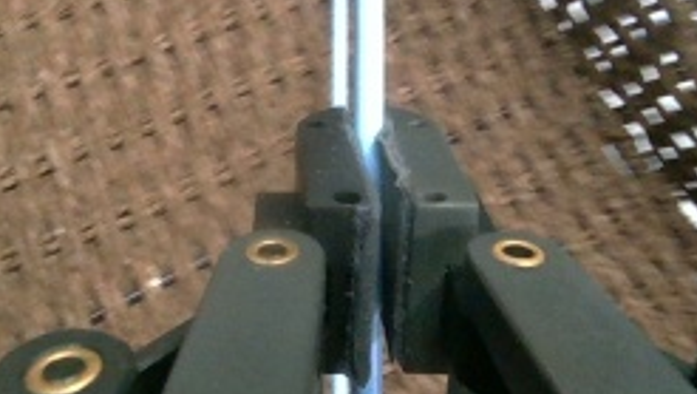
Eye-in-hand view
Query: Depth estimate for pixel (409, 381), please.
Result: 0.18 m
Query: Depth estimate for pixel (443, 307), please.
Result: 0.09 m
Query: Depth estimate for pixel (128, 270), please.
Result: 0.18 m
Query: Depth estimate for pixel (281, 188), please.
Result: 0.20 m
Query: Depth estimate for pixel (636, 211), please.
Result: 0.22 m
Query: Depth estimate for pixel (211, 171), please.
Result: 0.19 m
